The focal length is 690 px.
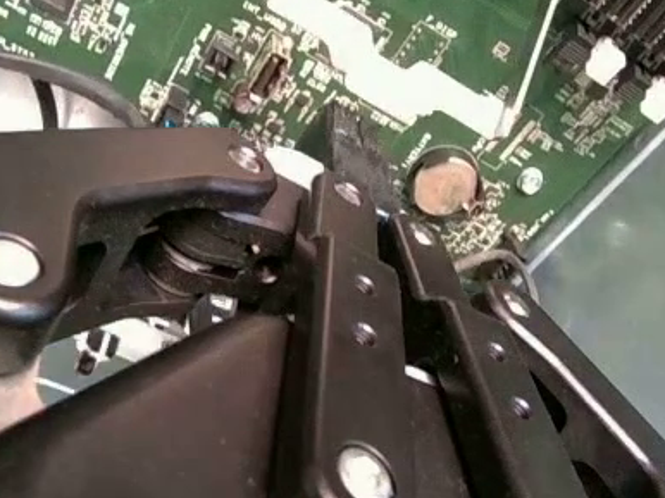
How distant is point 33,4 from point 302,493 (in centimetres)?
16.6

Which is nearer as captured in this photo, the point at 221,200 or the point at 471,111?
the point at 221,200

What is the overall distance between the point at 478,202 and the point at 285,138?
6.3cm

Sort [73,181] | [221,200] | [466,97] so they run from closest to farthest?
[73,181]
[221,200]
[466,97]

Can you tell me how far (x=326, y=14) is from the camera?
0.448 ft

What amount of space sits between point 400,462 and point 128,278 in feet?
0.20

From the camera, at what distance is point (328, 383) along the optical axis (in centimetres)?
7.6

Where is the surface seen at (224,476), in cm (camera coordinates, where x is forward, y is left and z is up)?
(6.7, 1.1, -2.3)

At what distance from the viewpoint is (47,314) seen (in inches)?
2.72

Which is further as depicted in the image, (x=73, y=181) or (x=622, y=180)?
(x=622, y=180)

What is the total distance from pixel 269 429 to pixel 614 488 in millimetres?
62

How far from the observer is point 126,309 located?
108 millimetres

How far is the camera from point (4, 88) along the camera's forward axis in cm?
20.7

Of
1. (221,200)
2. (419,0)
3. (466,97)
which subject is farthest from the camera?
(419,0)

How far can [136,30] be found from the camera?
186mm

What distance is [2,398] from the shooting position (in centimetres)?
7.0

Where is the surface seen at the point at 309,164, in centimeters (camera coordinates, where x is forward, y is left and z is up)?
(14.4, 0.5, 1.8)

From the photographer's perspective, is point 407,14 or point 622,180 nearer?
point 407,14

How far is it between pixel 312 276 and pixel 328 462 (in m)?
0.04

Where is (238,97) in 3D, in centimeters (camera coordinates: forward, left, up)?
(18.7, 2.6, 4.2)

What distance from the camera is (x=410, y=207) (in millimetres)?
224

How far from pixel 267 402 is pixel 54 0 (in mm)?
148

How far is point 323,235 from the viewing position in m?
0.11
